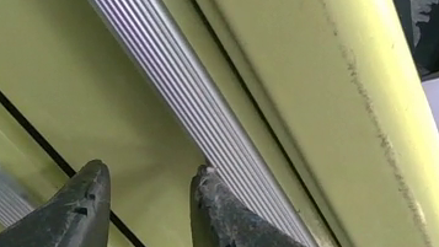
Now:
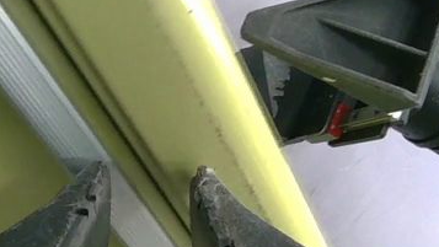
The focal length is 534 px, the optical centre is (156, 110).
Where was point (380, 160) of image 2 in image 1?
out of view
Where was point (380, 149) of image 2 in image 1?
out of view
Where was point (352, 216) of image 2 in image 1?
out of view
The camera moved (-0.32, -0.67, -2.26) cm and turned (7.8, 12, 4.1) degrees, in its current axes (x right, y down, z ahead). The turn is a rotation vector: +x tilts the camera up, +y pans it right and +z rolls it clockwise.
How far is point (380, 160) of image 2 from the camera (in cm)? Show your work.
Same point in image 1: out of view, so can't triangulate
Estimated depth ≈ 55.0 cm
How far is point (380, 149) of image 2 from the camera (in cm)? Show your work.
Same point in image 1: out of view, so can't triangulate
Estimated depth ≈ 54.6 cm
